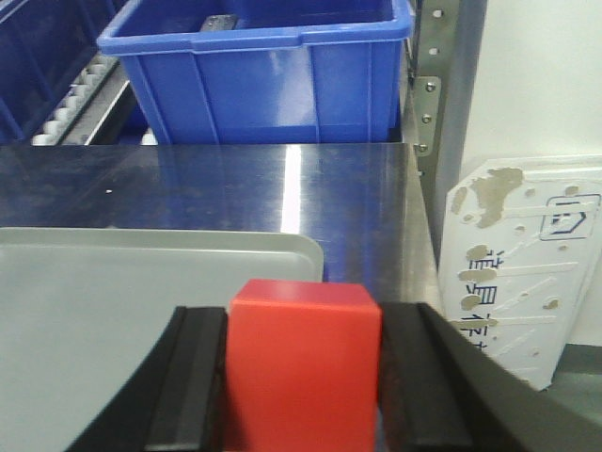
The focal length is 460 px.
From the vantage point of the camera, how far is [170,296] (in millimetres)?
384

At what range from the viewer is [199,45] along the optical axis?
505mm

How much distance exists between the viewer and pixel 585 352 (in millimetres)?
1147

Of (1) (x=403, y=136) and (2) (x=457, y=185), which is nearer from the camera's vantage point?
(1) (x=403, y=136)

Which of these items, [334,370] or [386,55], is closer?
[334,370]

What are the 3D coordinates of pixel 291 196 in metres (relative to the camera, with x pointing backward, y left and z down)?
(-0.489, 0.011, -0.015)

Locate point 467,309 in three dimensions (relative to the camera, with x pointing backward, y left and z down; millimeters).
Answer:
(-1019, -360, 214)

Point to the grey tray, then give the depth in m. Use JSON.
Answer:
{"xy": [142, 293], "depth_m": 0.389}

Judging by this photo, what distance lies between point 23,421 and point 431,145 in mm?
661

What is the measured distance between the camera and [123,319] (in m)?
0.367

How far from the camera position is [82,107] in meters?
0.729

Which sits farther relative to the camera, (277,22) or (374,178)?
(277,22)

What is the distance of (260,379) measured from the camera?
0.099 metres

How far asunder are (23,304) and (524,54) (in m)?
0.705

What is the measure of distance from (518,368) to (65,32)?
1.199m

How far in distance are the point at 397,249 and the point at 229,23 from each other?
25.04 inches

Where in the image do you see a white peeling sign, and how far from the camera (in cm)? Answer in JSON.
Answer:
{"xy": [522, 265], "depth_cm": 92.9}

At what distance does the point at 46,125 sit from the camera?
704mm

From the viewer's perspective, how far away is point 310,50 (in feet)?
1.633

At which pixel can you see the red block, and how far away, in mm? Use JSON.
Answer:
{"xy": [301, 362], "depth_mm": 99}
